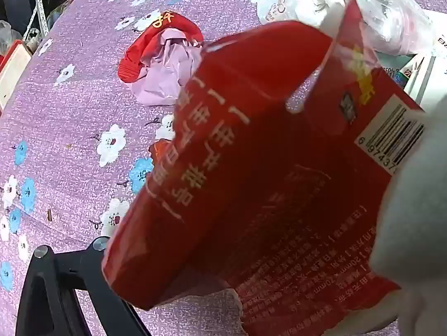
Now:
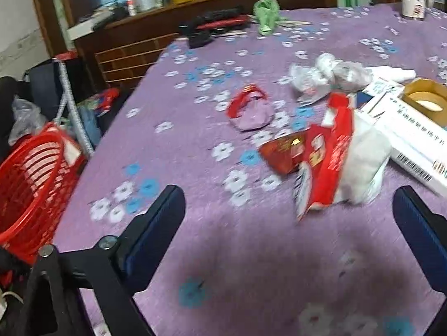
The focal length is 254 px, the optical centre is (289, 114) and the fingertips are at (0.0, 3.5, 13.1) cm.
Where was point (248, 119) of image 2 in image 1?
[152, 86]
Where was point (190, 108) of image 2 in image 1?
[104, 40]
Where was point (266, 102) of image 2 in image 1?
[190, 50]
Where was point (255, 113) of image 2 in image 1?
[166, 74]
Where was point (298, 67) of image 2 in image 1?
out of view
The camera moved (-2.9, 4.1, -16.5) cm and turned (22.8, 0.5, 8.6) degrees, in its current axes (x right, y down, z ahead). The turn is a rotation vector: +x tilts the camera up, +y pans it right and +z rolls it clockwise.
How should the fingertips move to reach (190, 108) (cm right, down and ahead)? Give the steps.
Match in image 1: (104, 40)
Lens distortion: too large to triangulate
Estimated depth ~ 35.0 cm
Right of the camera ~ -14.4 cm
Down from the camera ~ -0.9 cm
Offset = (right, down, depth) - fingertips = (-14.4, -0.9, 35.0) - (0.0, 3.5, 13.1) = (-14.4, -4.4, 21.9) cm
Between the fingers? no
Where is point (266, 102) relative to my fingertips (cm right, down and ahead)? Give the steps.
Match in image 1: (190, 50)
Lens distortion: noticeable, but triangulation still works here
Corrected for the turn = (190, 50) rotated by (-22.8, -0.5, -8.6) degrees = (187, 168)
Disparity in x = 187 - 266 = -79 px
Pixels from centre = 187 - 289 = -102 px
Depth = (focal length * move right - pixels from centre * move ahead) / disparity = (254 * (-2.9) - (-102) * (-16.5)) / (-79) = (-736.6 - 1683) / (-79) = -2419.6 / (-79) = 30.6 cm
Right of the camera = (x - centre x) * depth / focal length = (266 - 289) * 30.6 / 254 = -2.8 cm
Down from the camera = (y - centre y) * depth / focal length = (102 - 114) * 30.6 / 254 = -1.4 cm
Offset = (right, down, depth) - fingertips = (-2.8, -1.4, 30.6) - (0.0, 3.5, 13.1) = (-2.8, -4.9, 17.5) cm
Between the fingers? no
